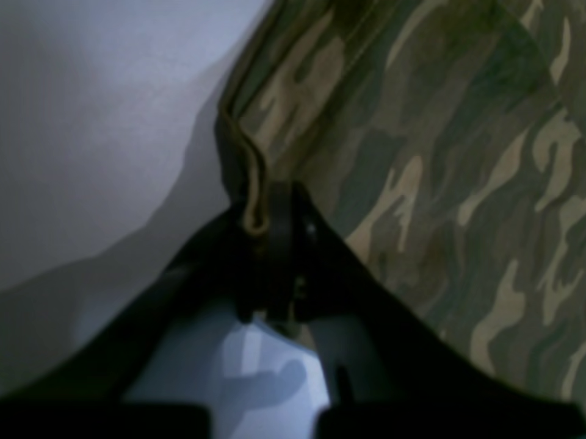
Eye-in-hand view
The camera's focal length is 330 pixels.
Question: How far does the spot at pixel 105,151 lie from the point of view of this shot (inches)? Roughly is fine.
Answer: 4 inches

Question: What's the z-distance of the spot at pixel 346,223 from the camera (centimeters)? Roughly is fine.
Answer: 13 centimeters

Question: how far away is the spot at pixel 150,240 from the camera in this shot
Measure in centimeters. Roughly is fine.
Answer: 10 centimeters

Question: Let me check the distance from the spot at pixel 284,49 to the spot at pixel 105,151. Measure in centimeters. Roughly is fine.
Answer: 7 centimeters

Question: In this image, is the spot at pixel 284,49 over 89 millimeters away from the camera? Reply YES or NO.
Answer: YES

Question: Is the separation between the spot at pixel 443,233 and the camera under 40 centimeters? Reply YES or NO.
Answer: YES

